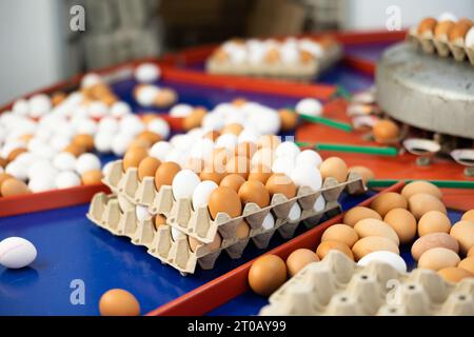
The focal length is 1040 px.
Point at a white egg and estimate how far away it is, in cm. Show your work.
Location: (384, 259)
Edge pixels: (362, 257), (406, 263)
Span in the image = √((406 - 362)² + (263 - 257)²) = 44 px
Real span ≈ 5.3 cm
Distance from the camera = focal length × real span / span in the image = 1040 × 5.3 / 44 = 125.3 cm
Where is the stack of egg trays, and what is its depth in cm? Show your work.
Location: (202, 217)
Edge pixels: (91, 219), (364, 190)
Span in the image = √((364 - 91)² + (219 - 190)²) = 275 px
Real span ≈ 36.3 cm
Distance from the camera = focal length × real span / span in the image = 1040 × 36.3 / 275 = 137.3 cm
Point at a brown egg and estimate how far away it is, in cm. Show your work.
Location: (373, 245)
Edge pixels: (352, 249), (397, 245)
Span in the image = √((397 - 352)² + (249 - 245)²) = 45 px
Real span ≈ 5.7 cm
Distance from the camera = focal length × real span / span in the image = 1040 × 5.7 / 45 = 131.7 cm
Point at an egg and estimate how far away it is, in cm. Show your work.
Location: (433, 243)
Edge pixels: (412, 248), (455, 240)
Span in the image = √((455 - 412)² + (248 - 240)²) = 44 px
Real span ≈ 5.6 cm
Distance from the camera = focal length × real span / span in the image = 1040 × 5.6 / 44 = 132.4 cm
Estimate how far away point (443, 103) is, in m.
1.604
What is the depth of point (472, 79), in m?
1.596
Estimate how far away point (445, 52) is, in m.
1.691
